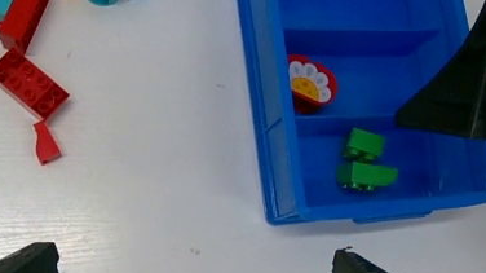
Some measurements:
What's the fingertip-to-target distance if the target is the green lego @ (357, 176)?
about 35.1 centimetres

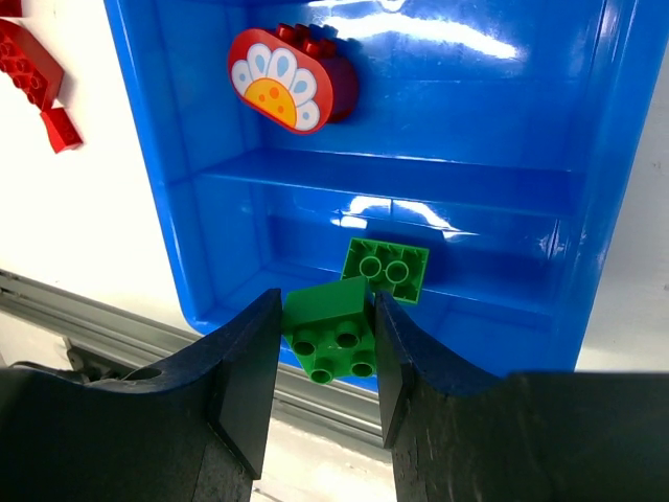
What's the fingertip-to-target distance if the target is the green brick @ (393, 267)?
about 8.6 centimetres

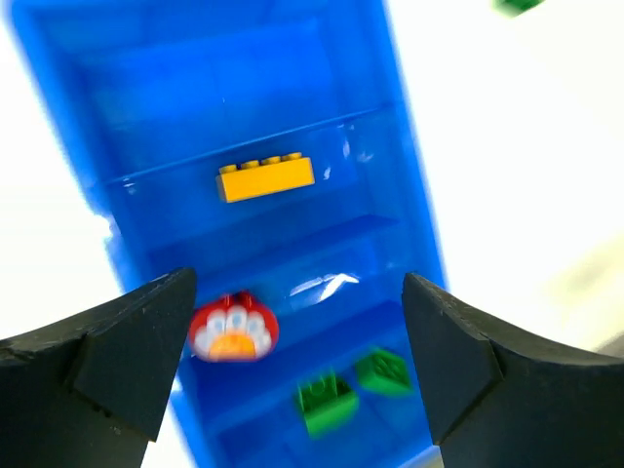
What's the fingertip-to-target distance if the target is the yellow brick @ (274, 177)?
about 13.2 centimetres

